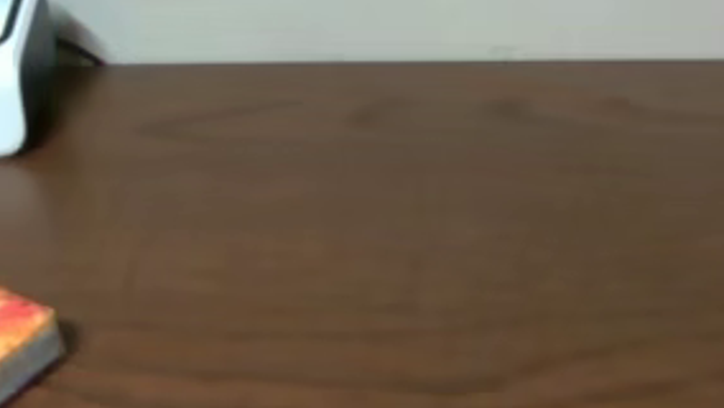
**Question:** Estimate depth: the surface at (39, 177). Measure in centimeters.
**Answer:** 46.7 centimeters

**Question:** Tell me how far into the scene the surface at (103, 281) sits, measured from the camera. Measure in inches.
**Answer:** 15.1 inches

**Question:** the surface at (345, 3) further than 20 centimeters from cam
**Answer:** yep

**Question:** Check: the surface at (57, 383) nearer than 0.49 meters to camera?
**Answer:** yep

